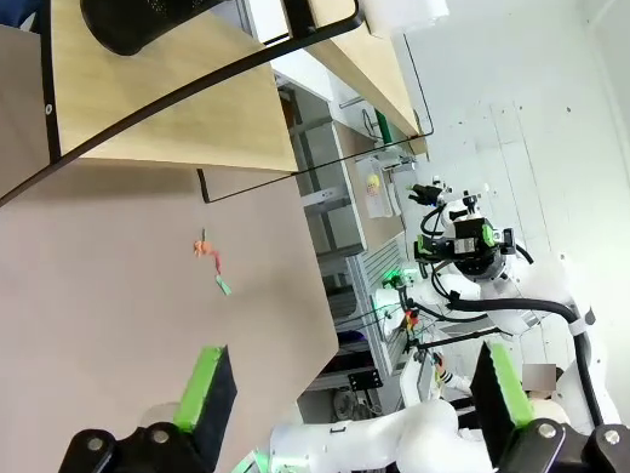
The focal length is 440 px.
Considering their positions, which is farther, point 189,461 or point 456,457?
point 456,457

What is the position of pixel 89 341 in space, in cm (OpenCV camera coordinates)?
(-23.6, 10.9, 40.8)

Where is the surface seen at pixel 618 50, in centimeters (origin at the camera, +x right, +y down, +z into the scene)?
(213.9, -131.2, 238.0)

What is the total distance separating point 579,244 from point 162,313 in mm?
3433

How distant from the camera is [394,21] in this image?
13.17 inches

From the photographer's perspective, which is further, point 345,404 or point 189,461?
point 345,404

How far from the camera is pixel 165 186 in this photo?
1.928ft

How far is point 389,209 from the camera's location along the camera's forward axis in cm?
243.9

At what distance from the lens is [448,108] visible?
10.874ft

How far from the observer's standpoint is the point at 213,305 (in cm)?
62.9

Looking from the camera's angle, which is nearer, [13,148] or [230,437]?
[13,148]

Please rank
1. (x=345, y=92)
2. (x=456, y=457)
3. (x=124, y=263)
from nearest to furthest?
1. (x=124, y=263)
2. (x=456, y=457)
3. (x=345, y=92)

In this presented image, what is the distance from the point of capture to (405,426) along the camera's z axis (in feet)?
2.643

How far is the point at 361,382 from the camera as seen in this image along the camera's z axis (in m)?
2.089

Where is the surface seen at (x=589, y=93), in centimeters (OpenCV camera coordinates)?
(214.7, -111.3, 284.9)

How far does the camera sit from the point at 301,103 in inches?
144.82

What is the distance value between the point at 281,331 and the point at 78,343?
1.469 ft

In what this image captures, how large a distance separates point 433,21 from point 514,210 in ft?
10.742

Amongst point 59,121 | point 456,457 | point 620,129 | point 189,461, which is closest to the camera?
point 189,461

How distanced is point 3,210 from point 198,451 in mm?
371

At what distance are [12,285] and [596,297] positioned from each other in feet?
12.437

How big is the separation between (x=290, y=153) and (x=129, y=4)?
0.355 m

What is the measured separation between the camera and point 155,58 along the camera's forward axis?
359 millimetres
